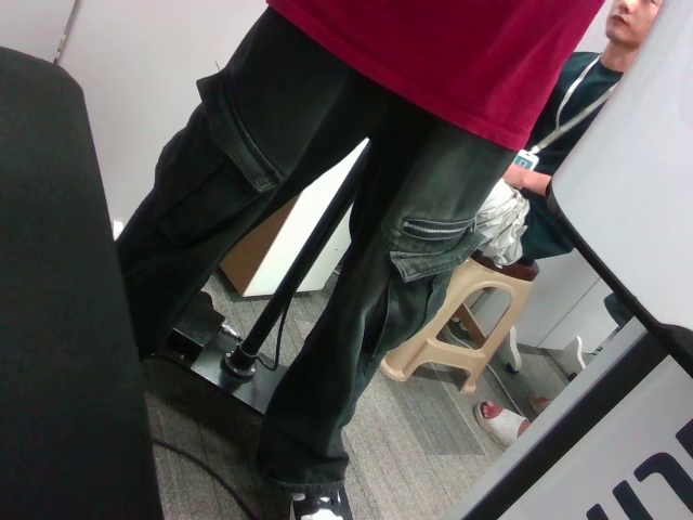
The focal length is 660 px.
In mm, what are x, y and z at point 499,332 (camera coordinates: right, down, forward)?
(446, 192, 1840)

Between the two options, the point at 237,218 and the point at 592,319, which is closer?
the point at 237,218

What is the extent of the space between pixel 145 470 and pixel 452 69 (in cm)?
58.0

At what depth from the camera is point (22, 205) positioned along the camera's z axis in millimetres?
462

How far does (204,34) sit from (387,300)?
0.648 metres

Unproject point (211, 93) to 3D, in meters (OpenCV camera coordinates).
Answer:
(-0.162, -0.215, 0.841)

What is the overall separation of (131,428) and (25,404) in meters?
0.055

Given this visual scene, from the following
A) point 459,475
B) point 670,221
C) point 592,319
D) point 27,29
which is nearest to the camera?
point 670,221

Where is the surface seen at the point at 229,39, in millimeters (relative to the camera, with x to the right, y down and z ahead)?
(-210, -426, 1264)

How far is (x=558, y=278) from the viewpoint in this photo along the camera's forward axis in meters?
2.055

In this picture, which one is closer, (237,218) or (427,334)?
(237,218)

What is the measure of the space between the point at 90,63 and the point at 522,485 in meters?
1.083

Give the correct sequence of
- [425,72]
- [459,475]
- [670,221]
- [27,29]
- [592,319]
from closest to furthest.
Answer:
[670,221] < [425,72] < [27,29] < [459,475] < [592,319]

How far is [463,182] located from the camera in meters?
0.876

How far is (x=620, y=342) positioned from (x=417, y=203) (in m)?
0.494

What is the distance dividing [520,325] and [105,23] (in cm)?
153.9

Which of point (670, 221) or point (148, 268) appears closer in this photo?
point (670, 221)

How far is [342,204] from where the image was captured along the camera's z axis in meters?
1.099

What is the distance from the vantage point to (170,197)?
914mm

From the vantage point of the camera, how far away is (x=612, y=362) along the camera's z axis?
408 mm

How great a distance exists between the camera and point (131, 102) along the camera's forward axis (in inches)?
50.33

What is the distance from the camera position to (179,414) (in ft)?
4.104

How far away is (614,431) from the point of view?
394 millimetres
